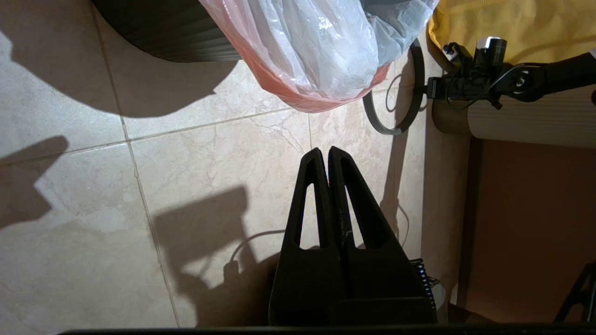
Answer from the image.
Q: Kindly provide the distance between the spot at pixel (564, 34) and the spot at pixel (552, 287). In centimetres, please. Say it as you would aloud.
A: Eighty-four centimetres.
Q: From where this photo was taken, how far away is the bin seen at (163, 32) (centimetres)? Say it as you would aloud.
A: Twenty-nine centimetres.
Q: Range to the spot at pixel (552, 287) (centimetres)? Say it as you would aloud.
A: One hundred two centimetres.
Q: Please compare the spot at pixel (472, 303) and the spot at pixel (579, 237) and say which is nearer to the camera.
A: The spot at pixel (579, 237).
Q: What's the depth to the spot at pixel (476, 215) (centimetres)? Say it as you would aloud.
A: One hundred sixteen centimetres.
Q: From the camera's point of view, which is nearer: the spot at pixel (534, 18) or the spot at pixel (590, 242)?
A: The spot at pixel (534, 18).
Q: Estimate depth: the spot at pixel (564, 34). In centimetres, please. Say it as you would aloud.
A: Sixty-six centimetres.
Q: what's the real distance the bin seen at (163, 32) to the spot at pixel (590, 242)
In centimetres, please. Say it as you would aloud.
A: One hundred twenty-seven centimetres.
